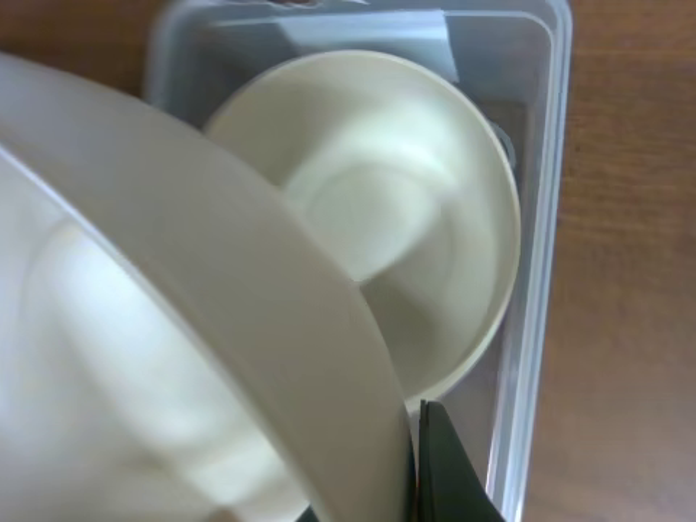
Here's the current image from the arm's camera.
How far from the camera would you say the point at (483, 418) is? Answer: 0.260 metres
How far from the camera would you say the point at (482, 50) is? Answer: 0.202 metres
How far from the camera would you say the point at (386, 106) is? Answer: 0.207 metres
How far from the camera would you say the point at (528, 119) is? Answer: 0.255 metres
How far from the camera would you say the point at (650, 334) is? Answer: 0.234 metres
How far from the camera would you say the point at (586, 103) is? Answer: 0.249 metres
